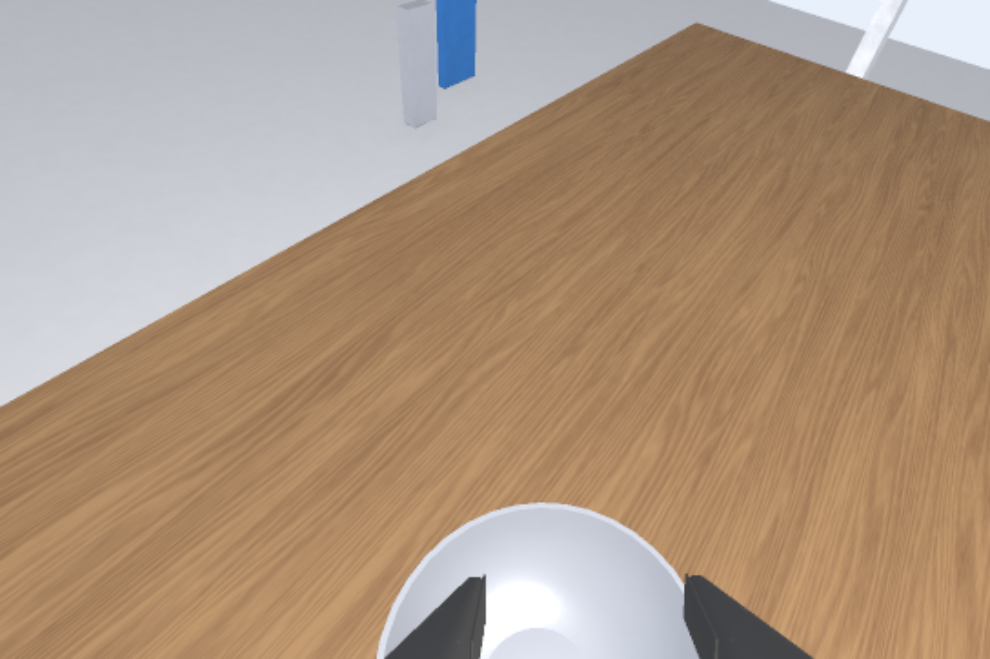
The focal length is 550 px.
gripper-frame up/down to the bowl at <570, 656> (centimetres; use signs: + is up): -12.8
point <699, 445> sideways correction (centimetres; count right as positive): 10.4
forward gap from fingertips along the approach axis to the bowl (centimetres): 14.6
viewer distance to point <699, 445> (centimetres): 41.0
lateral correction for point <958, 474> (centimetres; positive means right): 30.5
